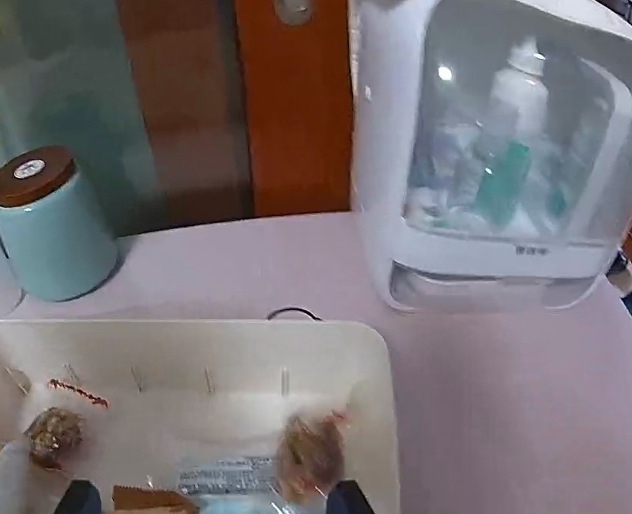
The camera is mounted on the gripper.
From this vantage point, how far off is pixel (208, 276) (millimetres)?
464 mm

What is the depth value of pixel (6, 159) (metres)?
0.438 m

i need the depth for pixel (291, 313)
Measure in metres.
0.433 m

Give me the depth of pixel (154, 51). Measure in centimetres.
42.8 cm

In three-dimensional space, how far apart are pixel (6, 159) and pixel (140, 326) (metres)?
0.306 m

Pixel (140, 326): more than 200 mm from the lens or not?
yep

